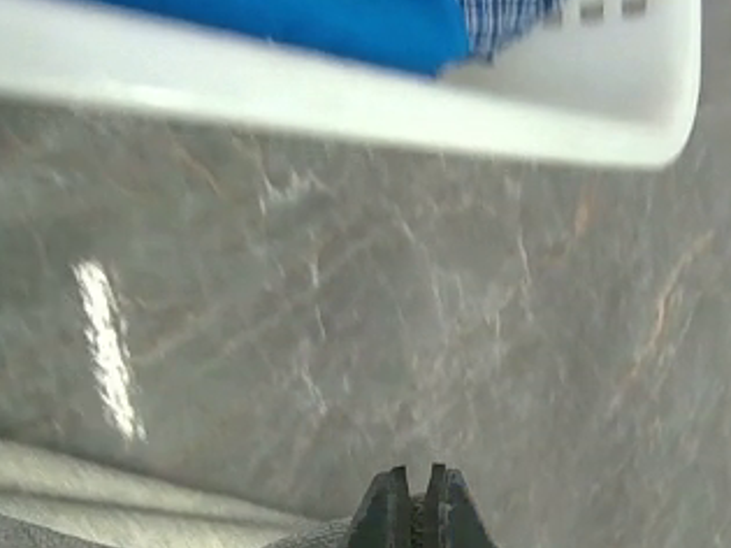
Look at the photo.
the spot at (567, 256) depth (from camera): 447 mm
the spot at (569, 107) depth (from camera): 299 mm
the spot at (346, 398) depth (from camera): 323 mm
the spot at (604, 172) depth (from camera): 481 mm
the spot at (532, 19) depth (from camera): 306 mm
